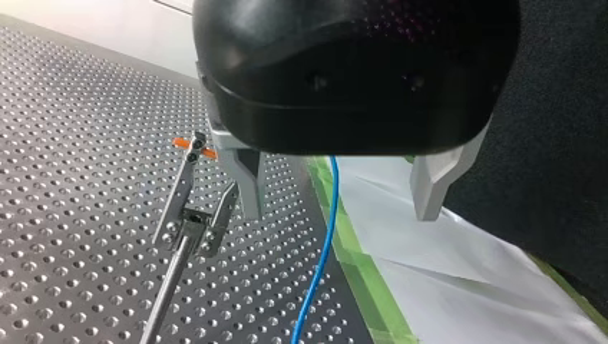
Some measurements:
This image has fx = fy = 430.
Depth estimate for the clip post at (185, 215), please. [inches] 8.5 inches
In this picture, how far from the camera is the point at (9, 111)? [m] 0.461 meters
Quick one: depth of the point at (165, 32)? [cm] 116.9 centimeters
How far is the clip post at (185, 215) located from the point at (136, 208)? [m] 0.223 meters
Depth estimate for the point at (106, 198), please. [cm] 40.3 centimeters
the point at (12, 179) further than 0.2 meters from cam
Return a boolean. true
